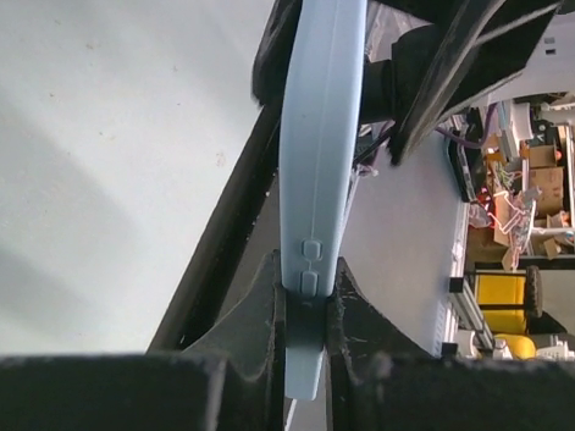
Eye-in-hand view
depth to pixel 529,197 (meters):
3.6
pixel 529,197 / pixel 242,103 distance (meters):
3.7
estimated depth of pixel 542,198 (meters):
3.7
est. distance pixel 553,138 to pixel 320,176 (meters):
4.0
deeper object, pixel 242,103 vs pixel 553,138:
pixel 553,138
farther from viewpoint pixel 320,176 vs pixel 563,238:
pixel 563,238
